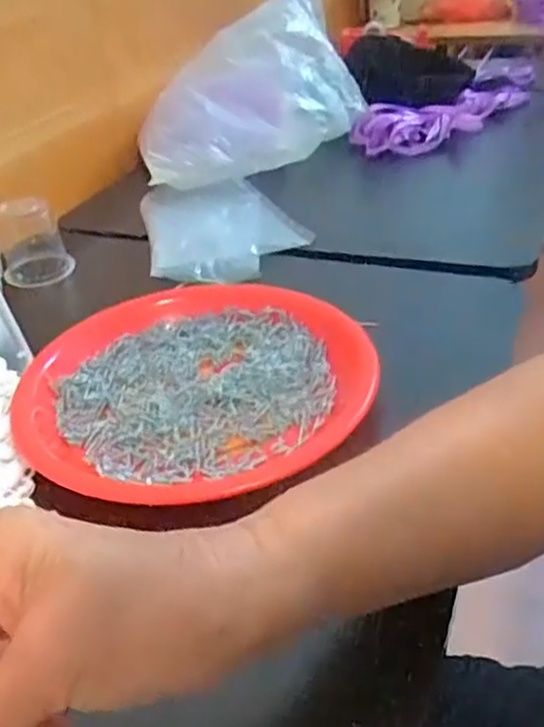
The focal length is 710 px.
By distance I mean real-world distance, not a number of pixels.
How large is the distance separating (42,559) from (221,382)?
0.27m

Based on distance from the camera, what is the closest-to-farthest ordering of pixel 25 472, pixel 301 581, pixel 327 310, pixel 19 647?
pixel 19 647, pixel 301 581, pixel 25 472, pixel 327 310

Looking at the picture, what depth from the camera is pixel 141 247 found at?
0.73m

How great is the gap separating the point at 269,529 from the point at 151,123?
581mm

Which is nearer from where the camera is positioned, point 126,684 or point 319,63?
point 126,684

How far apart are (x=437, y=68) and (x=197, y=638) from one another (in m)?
0.96

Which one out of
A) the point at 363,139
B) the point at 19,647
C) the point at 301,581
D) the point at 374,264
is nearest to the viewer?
the point at 19,647

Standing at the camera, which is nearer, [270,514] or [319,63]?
[270,514]

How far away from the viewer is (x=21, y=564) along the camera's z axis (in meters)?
0.21

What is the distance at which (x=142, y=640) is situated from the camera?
21.4 centimetres

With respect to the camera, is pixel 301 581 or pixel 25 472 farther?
pixel 25 472

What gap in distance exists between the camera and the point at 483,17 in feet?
5.37

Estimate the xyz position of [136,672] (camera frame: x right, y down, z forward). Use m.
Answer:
(-0.040, 0.091, 0.213)

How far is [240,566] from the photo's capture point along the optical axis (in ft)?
0.76

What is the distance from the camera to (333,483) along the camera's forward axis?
0.27 metres

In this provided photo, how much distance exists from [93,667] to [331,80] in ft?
2.63

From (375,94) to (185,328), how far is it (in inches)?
28.43

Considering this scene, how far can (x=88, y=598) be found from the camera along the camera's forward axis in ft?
0.69

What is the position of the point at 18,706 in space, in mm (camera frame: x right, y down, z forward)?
(-73, 98, 208)

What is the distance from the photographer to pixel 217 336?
530 millimetres

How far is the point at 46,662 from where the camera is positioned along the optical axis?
0.21m

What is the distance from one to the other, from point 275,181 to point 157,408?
1.788 feet

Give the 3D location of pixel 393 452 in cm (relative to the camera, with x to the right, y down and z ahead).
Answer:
(4.8, 3.6, 28.5)
